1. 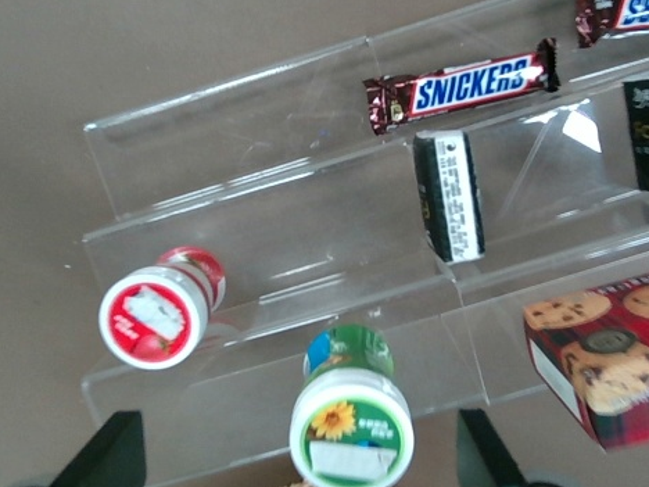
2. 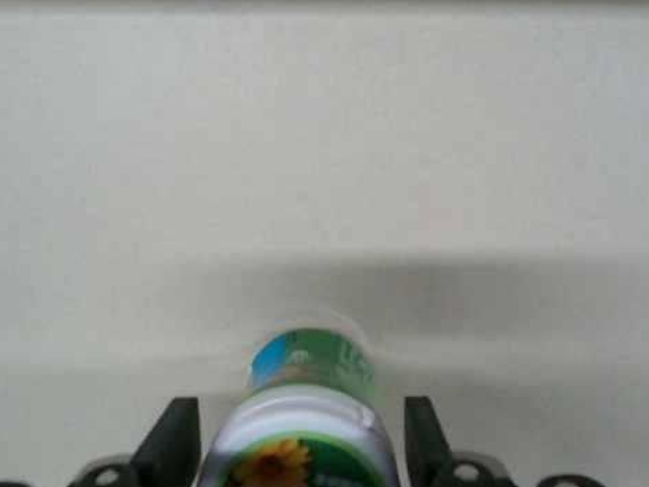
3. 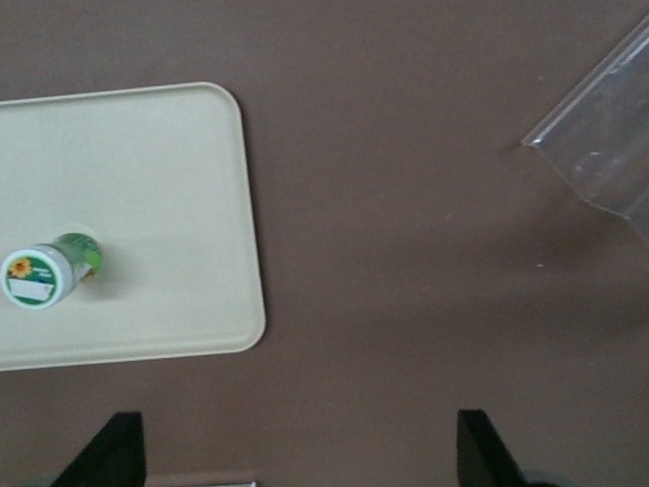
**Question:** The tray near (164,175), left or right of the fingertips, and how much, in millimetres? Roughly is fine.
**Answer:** left 160

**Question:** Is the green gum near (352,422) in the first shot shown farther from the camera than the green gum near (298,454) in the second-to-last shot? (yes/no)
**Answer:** Yes

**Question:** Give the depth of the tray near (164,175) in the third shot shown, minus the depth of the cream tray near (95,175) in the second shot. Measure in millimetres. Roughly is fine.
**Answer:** 309

